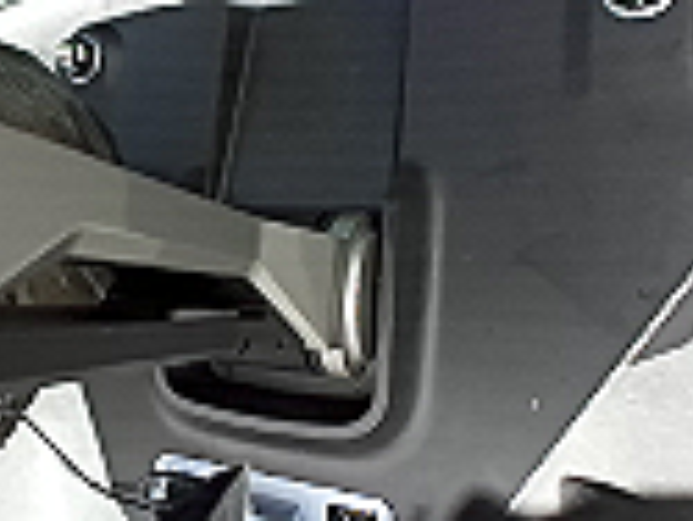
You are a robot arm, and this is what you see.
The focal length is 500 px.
Hey, which is nearer the camera, the spot at [302, 324] or the spot at [584, 357]? Answer in a sentence.
=> In the comparison between the spot at [302, 324] and the spot at [584, 357], the closer to the camera is the spot at [302, 324].
I'd like to know the distance between the spot at [352, 468] and the spot at [429, 69]. Use centimetres. Answer in a sentence.
=> The spot at [352, 468] and the spot at [429, 69] sit about 32.8 cm from each other.
How far does the spot at [352, 468] lie from the point of view of this shot in centimetres? Answer in a sentence.
=> Relative to the camera, the spot at [352, 468] sits at a depth of 39.6 cm.
